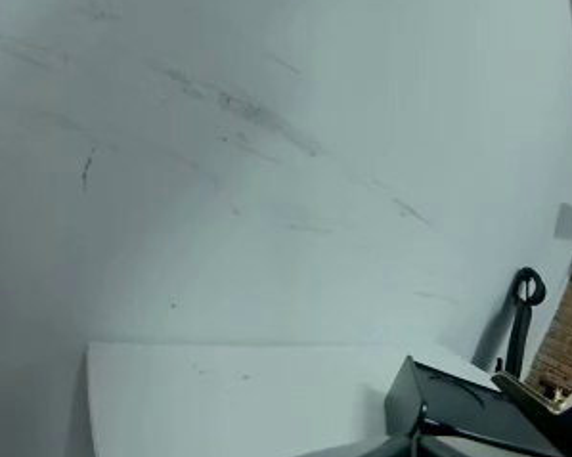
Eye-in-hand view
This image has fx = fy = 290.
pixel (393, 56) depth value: 42.0 cm
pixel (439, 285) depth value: 66.0 cm
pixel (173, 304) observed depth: 36.3 cm
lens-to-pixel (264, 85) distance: 35.5 cm
